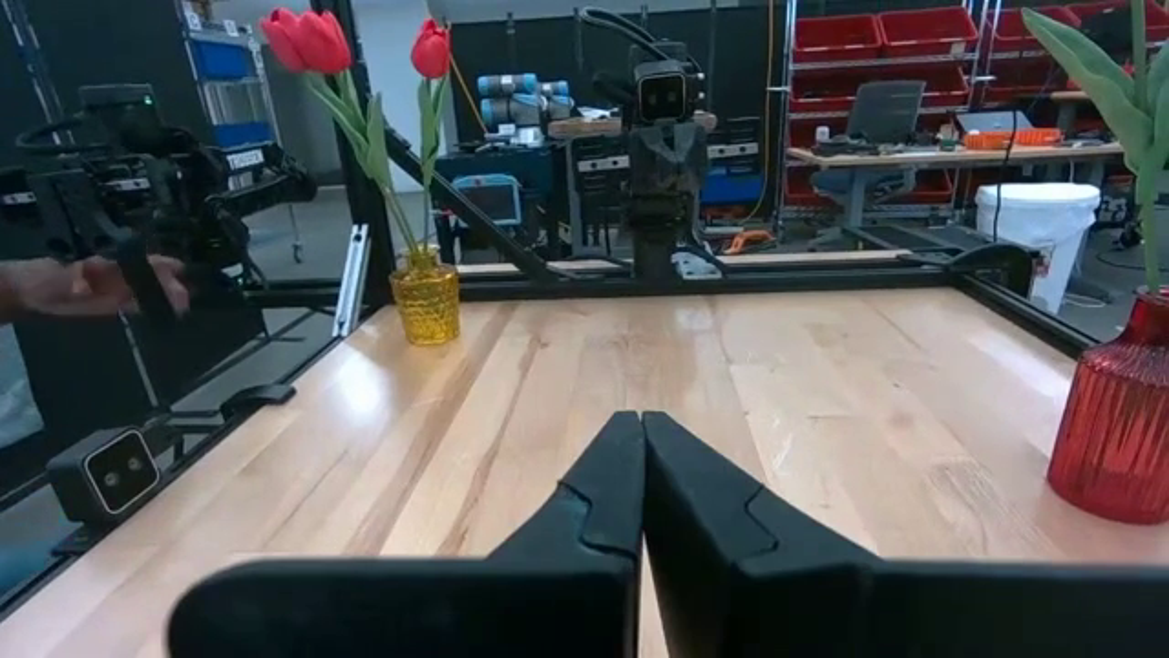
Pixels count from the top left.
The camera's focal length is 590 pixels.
I'm curious how wide the yellow vase is. Answer in m.
0.066
What's the end-to-end length of the yellow vase in m?
0.099
Depth check: which is nearer the camera, the yellow vase or the red flower located at (305, 37)?
red flower
what depth is the green leaf located at (1105, 83) at
Answer in m.
0.297
how far the green leaf located at (1105, 83) from the yellow vase located at (424, 282)
Answer in m.
0.554
